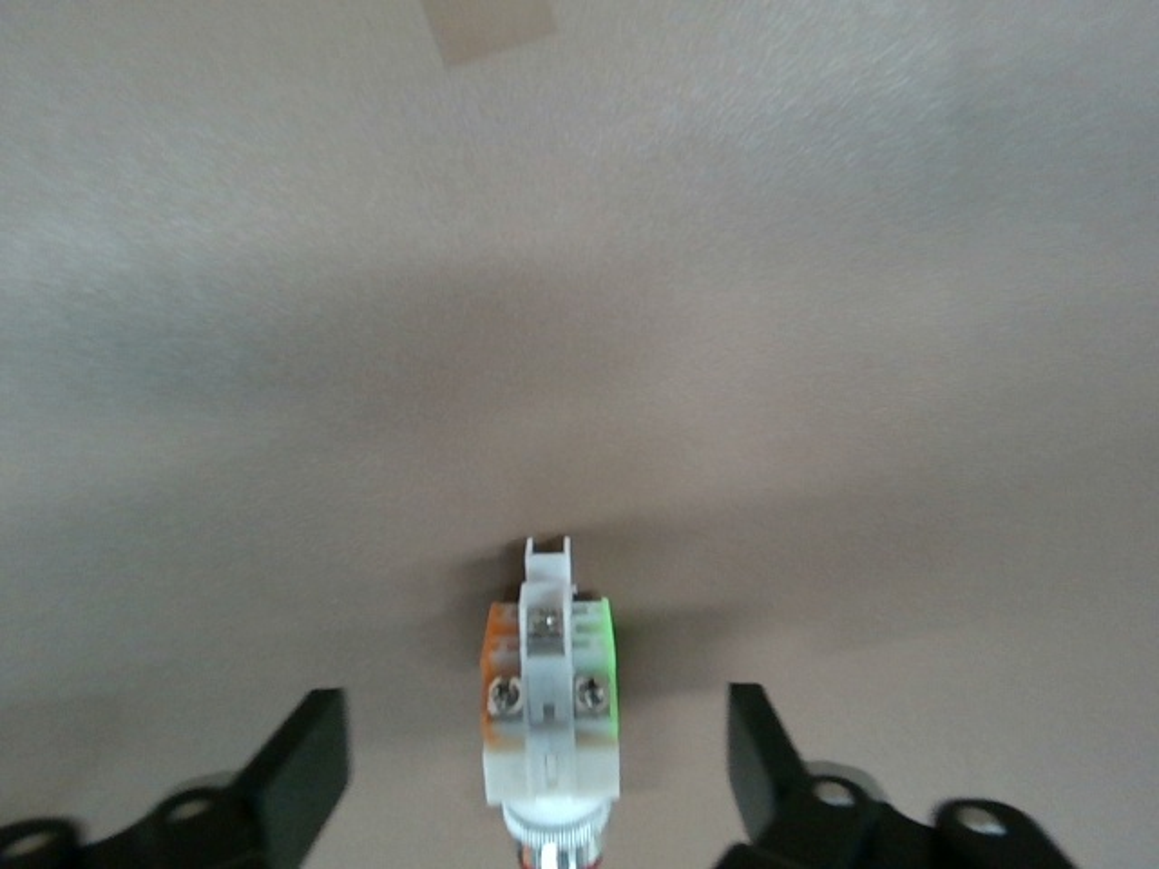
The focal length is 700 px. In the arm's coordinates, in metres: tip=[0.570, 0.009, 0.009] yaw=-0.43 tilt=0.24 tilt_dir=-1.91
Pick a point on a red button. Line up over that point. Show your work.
Red button: pixel (547, 696)
Where the gripper would land: (541, 707)
Error right in the picture ≈ 0.003 m
Error up in the picture ≈ 0.013 m
Picture right, in the arm's axes = (cos(yaw), sin(yaw)) = (cos(-0.43), sin(-0.43)) = (0.909, -0.417)
Picture up, in the arm's axes = (-sin(yaw), cos(yaw)) = (0.417, 0.909)
Move = error right × picture right + error up × picture up = 0.003 × (0.909, -0.417) + 0.013 × (0.417, 0.909) = (0.008, 0.011) m
New position = tip + move = (0.570, 0.009) + (0.008, 0.011) = (0.578, 0.020) m
Length of the move = √(0.008² + 0.011²) = 0.014 m
Lined up before moving (within 0.02 m)? 0.014 < 0.02, so yes
